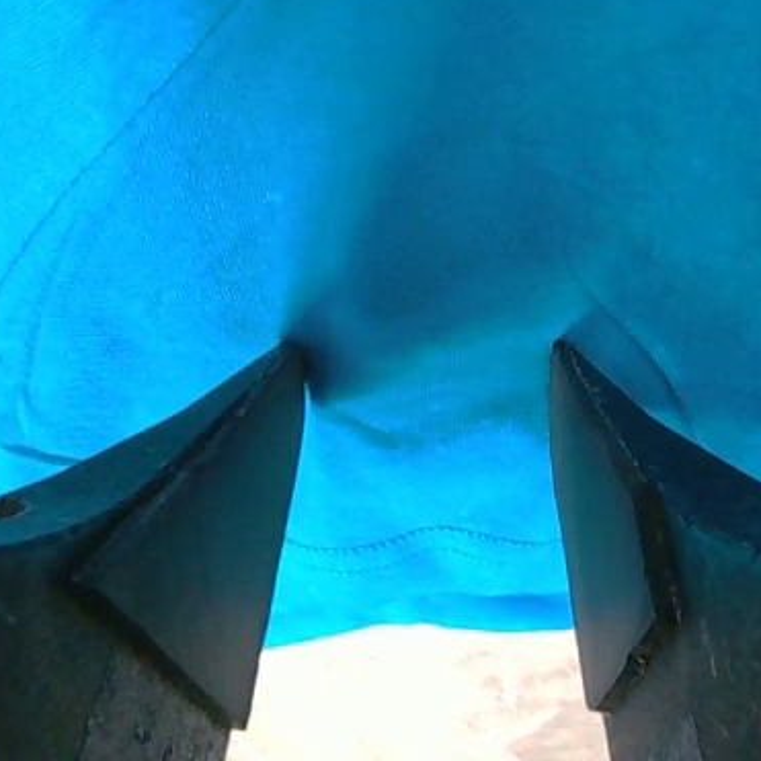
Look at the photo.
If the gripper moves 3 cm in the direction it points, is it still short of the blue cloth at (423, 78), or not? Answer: Nope.
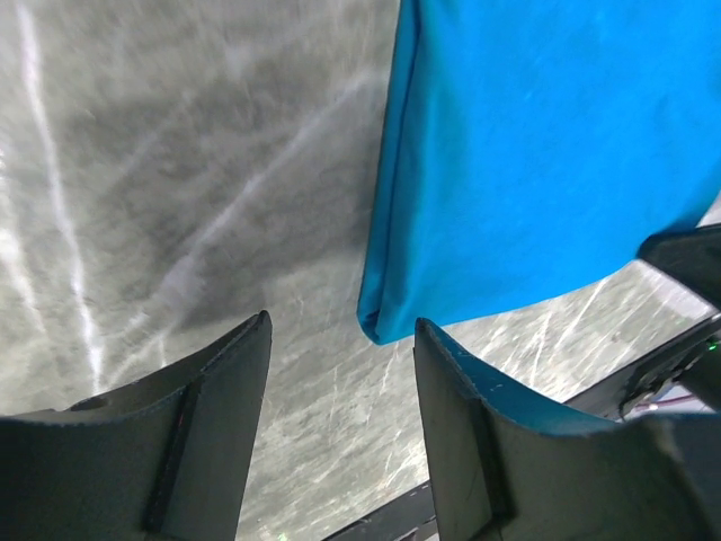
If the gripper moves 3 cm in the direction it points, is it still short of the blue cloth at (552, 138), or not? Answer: Yep.
